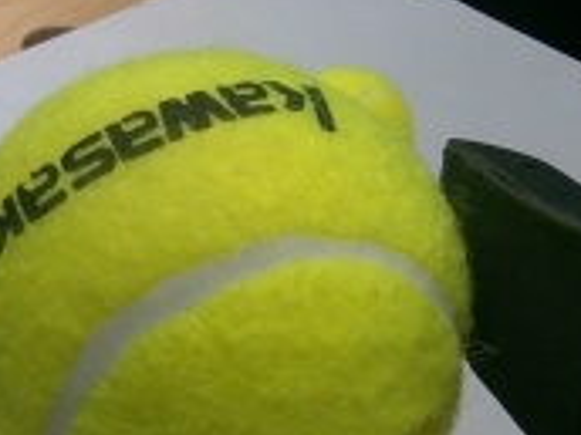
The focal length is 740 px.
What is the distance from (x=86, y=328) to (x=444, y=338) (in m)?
0.03

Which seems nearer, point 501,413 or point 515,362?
point 515,362

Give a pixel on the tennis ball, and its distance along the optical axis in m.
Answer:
(224, 406), 0.060 m

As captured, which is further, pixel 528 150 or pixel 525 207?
pixel 528 150

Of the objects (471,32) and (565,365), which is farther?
(471,32)

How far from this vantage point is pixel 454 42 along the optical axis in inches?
20.82

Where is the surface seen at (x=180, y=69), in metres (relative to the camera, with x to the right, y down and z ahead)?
(-0.011, -0.015, 0.072)

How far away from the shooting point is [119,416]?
0.06 meters

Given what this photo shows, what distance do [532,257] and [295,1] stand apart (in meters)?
0.47

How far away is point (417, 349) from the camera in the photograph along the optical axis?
0.227 ft

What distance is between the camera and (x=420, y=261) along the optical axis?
7.1 centimetres

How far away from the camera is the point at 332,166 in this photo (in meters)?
0.07

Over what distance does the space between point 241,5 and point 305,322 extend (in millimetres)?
477

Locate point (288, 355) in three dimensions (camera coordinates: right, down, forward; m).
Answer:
(0.000, 0.011, 0.061)

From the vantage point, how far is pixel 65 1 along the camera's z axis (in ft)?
1.68

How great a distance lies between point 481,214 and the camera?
0.10 m

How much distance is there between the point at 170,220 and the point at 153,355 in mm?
11

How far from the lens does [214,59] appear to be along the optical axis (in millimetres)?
74
